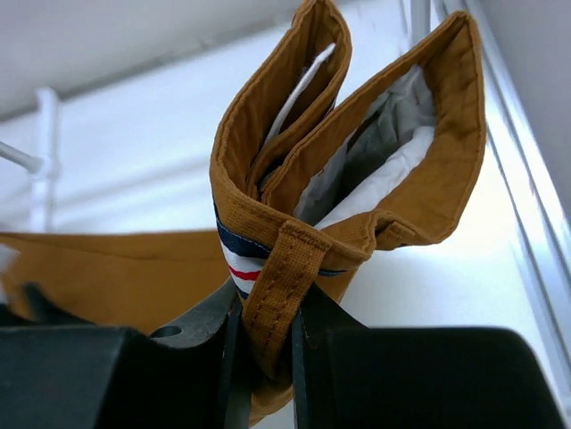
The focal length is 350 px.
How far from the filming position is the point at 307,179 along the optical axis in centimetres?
14.6

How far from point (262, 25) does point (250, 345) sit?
66.7 centimetres

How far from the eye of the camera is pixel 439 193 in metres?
0.146

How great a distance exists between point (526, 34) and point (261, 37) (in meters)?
0.407

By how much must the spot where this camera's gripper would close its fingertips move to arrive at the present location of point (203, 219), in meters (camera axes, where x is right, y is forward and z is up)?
(-0.126, 0.405, 0.016)

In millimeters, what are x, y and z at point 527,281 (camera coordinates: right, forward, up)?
(281, 407, -76)

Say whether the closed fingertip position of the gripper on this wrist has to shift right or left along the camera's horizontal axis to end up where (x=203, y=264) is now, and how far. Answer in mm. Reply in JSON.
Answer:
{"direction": "left", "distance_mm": 106}

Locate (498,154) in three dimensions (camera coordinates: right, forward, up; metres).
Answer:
(0.277, 0.459, 0.083)

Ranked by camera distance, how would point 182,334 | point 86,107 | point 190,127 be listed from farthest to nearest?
1. point 86,107
2. point 190,127
3. point 182,334

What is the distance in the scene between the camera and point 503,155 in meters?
0.457

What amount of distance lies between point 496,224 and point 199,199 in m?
0.423

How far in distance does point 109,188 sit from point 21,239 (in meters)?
0.155

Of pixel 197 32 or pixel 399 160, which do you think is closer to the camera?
pixel 399 160

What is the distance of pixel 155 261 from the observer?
493 millimetres

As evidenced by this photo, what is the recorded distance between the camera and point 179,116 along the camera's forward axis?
0.631 metres

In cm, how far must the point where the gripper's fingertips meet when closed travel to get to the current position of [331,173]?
4.9

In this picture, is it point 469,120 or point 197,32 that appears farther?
point 197,32

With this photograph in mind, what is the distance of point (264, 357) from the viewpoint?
0.096 meters

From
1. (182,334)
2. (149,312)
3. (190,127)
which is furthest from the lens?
(190,127)

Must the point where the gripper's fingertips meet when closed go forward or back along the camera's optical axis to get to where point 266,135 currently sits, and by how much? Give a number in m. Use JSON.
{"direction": "back", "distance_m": 0.020}

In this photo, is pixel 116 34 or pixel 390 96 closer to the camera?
pixel 390 96

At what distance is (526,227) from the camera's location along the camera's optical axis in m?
0.425

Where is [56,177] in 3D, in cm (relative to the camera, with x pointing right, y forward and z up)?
(-44.6, 67.4, 7.7)

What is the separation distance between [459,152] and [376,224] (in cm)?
6.1

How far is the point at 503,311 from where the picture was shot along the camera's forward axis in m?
0.404

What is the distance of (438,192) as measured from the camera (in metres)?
0.147

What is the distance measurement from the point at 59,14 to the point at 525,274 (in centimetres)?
80.7
